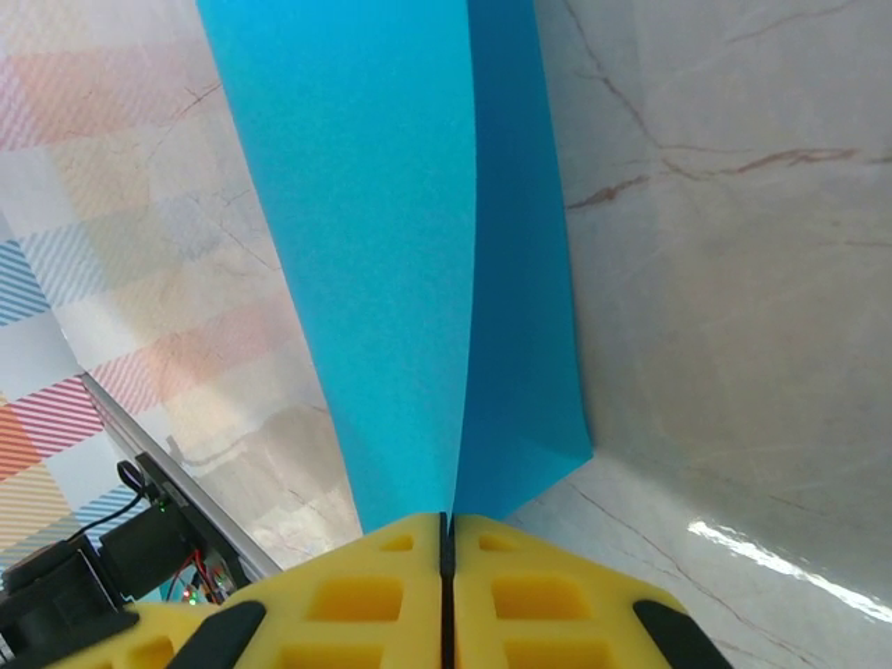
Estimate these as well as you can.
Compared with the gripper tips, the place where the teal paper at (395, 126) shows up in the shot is higher.
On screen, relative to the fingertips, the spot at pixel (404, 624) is lower.
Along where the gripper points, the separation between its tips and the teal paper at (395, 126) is 33 mm.
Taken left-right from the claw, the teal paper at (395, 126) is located 9 mm to the left.
